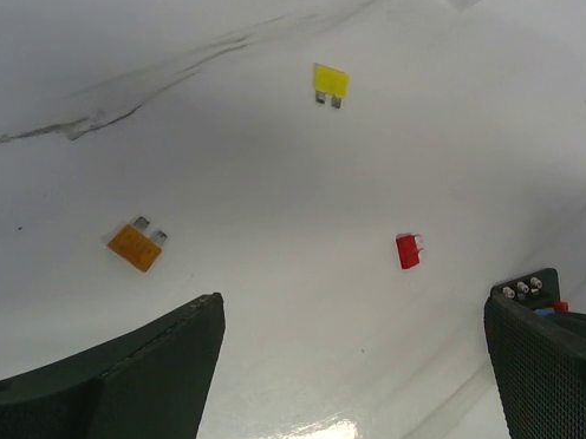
### how far sideways is the yellow fuse near 331,82 from the tool tip
6mm left

### How far in front of the end effector tip, along its axis, is the yellow fuse near 331,82?
Options: 87mm | 145mm
145mm

### Is the gripper currently to the right of the red fuse near 407,242, so that it must move left?
Options: Yes | No
No

### 40mm forward along the gripper axis — would that still leave it short of the red fuse near 407,242?
Options: No | Yes
Yes

